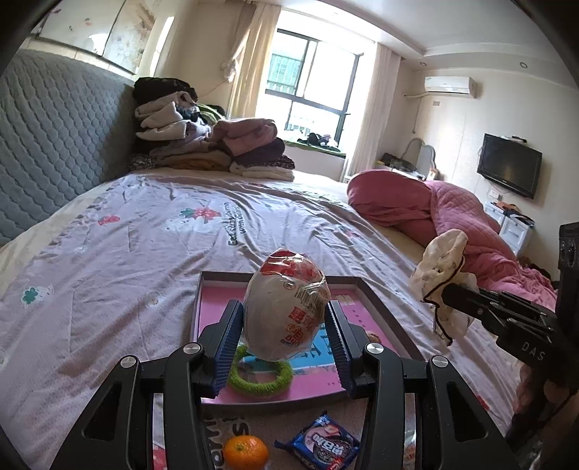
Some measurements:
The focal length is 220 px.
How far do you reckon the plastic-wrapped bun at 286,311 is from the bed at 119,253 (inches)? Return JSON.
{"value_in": 16.1}
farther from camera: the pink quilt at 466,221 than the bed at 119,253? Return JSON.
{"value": true}
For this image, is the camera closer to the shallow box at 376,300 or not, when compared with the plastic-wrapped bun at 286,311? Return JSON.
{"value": false}
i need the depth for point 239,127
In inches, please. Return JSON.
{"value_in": 43.0}
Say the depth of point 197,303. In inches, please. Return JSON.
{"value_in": 11.4}
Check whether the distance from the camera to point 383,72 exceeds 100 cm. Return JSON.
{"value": true}
